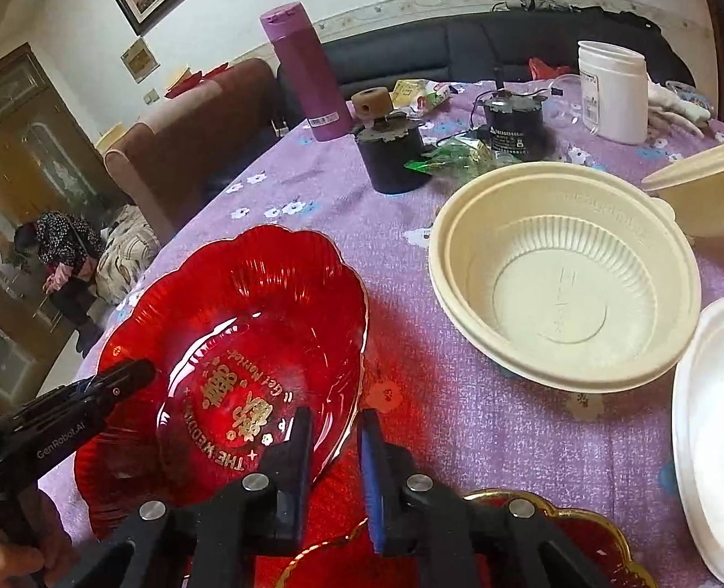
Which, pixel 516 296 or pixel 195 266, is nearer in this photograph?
pixel 516 296

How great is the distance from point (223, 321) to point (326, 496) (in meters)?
0.142

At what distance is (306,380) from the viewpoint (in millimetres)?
179

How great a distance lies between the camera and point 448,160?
273 millimetres

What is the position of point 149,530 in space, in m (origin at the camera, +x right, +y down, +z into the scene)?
(-0.046, 0.051, 0.049)

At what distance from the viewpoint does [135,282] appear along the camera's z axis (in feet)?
5.296

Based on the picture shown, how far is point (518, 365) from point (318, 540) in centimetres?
11.6

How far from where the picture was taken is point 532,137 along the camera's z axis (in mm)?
259

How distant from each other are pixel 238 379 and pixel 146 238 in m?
1.423

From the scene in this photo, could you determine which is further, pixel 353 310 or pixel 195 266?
pixel 195 266

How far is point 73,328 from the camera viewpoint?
2158 mm

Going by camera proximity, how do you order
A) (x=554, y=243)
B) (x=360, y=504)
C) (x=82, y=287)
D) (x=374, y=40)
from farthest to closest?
(x=82, y=287) > (x=374, y=40) > (x=554, y=243) > (x=360, y=504)

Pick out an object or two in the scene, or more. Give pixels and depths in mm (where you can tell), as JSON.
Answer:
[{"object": "big cream plastic bowl", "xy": [561, 278], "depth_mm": 181}, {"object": "smaller cream bowl", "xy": [719, 191]}]

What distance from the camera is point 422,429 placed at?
15.0 centimetres

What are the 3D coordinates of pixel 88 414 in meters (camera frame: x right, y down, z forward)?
(-0.135, 0.057, 0.119)

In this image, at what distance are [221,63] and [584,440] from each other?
2227mm

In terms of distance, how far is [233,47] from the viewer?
1.441 m

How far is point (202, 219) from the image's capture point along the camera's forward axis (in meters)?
0.378
